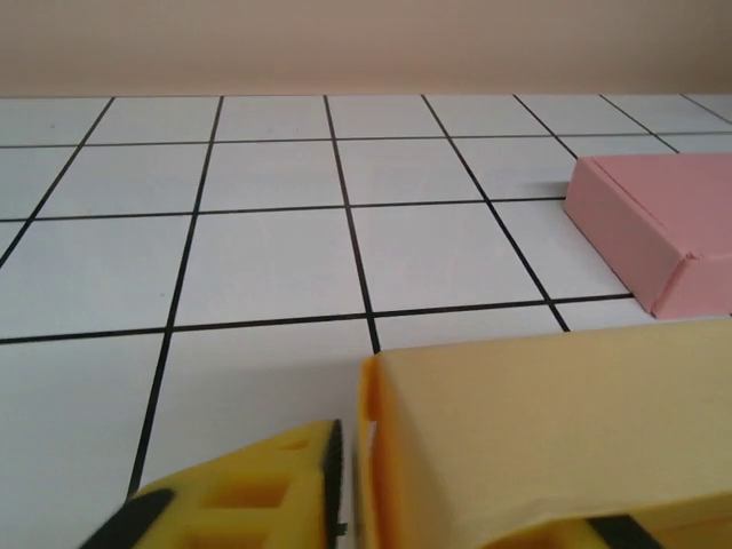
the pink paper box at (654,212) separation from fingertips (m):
0.227
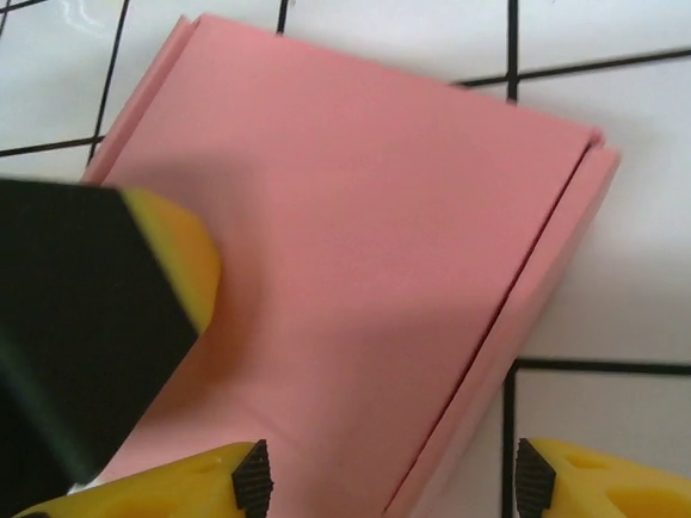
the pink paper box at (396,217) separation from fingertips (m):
0.064
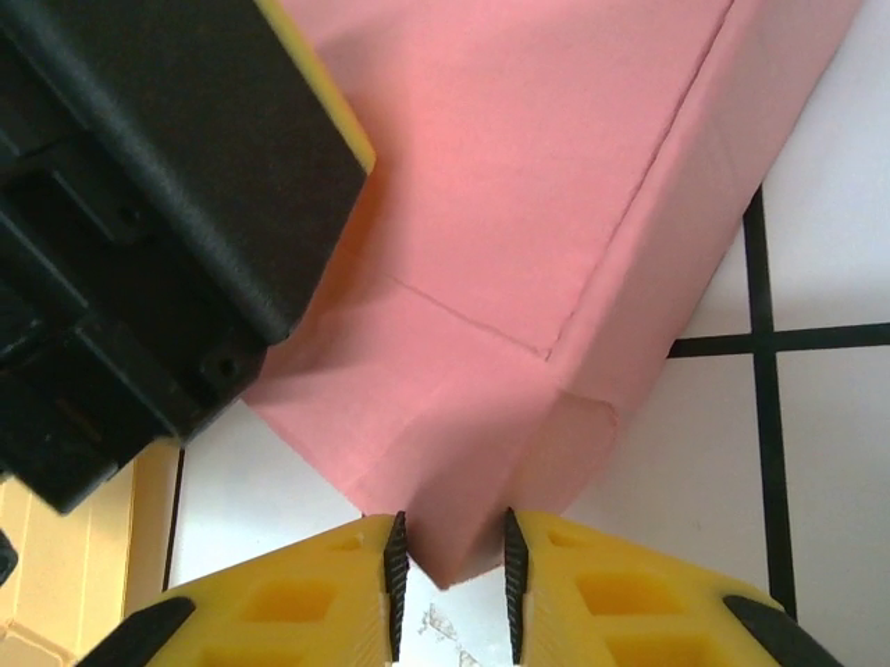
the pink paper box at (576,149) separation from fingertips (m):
0.067
